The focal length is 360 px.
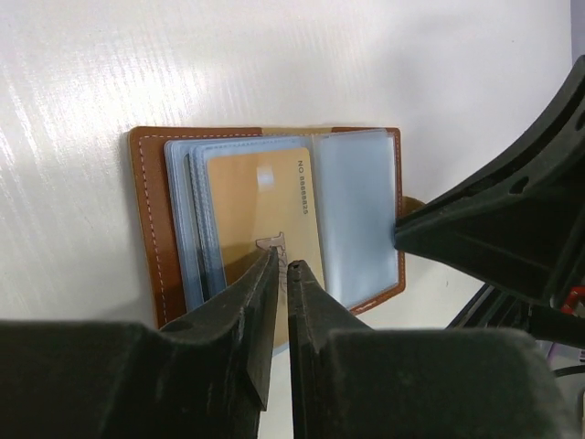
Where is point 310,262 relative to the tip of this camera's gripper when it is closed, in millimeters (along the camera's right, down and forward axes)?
(14, 0, 24)

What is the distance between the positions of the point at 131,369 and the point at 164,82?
126 millimetres

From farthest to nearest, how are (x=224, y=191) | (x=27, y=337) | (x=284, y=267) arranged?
(x=284, y=267), (x=224, y=191), (x=27, y=337)

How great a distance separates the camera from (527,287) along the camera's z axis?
0.179 meters

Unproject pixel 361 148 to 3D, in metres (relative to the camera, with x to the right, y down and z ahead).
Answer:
(0.037, -0.041, 0.197)

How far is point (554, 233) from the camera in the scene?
0.158 meters

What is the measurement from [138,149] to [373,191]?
128 millimetres

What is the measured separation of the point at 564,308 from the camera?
17.3 cm

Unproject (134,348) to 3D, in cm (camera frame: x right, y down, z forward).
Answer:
(-1.6, 1.3, 3.6)

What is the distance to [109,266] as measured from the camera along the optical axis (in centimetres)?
12.5

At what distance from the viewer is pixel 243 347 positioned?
8.3 cm

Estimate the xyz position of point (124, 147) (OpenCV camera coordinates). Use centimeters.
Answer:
(-6.1, -2.7, 12.7)

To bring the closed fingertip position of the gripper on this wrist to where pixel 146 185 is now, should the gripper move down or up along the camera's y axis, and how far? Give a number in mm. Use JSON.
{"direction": "up", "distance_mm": 33}

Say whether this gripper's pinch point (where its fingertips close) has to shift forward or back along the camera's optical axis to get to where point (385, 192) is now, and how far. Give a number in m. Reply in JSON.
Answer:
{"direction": "forward", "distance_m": 0.063}

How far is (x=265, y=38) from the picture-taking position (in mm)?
164

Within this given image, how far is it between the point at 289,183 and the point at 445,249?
99mm

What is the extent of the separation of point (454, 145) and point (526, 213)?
0.483 feet

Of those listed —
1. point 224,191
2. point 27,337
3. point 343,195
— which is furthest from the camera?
point 343,195

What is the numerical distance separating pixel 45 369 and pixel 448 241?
19.3cm

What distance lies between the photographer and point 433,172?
26.9 centimetres

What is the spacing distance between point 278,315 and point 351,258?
0.054 m

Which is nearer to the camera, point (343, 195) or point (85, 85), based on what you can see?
point (85, 85)

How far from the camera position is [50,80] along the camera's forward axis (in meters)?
0.111

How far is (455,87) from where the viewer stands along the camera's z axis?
0.287m

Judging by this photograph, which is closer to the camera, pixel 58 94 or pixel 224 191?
pixel 58 94

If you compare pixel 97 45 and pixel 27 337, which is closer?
pixel 27 337

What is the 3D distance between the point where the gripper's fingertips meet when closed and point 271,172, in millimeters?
41
